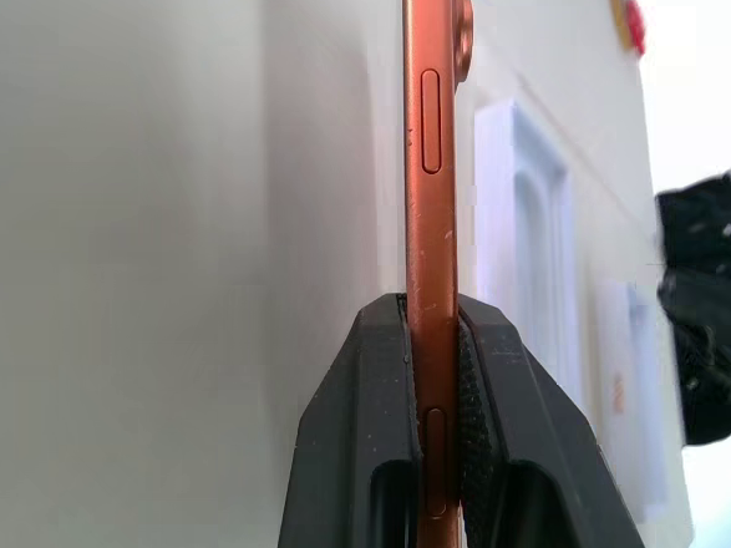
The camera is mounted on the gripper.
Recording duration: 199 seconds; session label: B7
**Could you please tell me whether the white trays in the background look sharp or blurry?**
Blurry

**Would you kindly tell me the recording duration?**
199 seconds

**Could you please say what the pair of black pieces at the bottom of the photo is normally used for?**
Gripping and holding objects

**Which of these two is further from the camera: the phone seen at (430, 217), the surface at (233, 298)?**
surface at (233, 298)

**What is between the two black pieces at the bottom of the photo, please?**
An orange phone, edge-on

